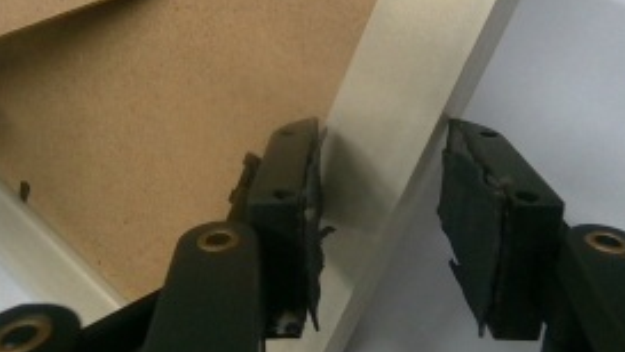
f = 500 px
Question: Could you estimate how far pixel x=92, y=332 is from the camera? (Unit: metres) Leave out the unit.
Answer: 0.064

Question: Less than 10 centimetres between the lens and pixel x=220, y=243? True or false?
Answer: True

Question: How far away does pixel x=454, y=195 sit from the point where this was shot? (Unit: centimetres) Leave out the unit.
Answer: 9.0

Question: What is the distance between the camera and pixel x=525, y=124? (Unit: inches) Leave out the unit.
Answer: 7.1

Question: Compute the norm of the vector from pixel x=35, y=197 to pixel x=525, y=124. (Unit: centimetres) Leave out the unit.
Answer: 18.1

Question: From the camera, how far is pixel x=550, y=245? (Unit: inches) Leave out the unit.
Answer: 2.9

